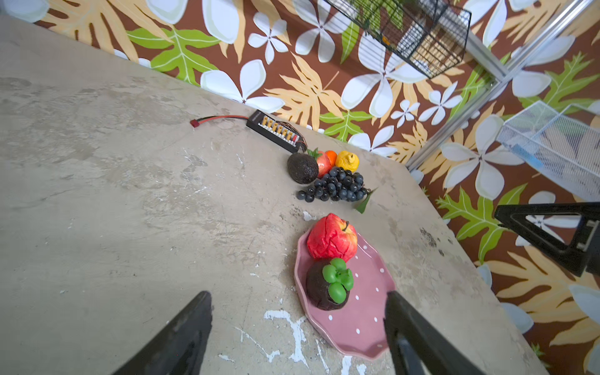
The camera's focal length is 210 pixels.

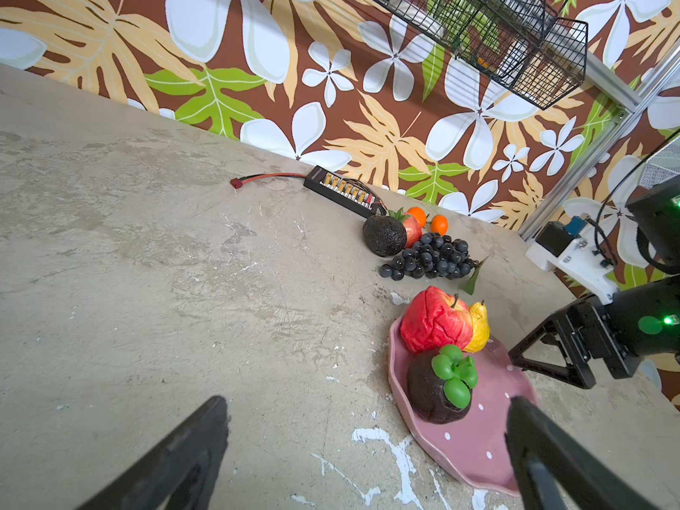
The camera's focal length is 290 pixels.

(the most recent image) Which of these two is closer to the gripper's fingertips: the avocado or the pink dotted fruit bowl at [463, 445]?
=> The pink dotted fruit bowl.
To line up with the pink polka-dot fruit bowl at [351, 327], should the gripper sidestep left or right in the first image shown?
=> Right.
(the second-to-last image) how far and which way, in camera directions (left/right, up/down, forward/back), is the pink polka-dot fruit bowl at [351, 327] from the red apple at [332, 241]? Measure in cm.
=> 2.6 centimetres to the right, 11.2 centimetres down and 0.4 centimetres back.
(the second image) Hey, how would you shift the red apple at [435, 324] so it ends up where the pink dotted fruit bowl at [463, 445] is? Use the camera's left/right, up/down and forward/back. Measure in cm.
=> 2.2 centimetres to the right, 10.1 centimetres down and 2.0 centimetres back.
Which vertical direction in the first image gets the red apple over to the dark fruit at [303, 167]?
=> Up.
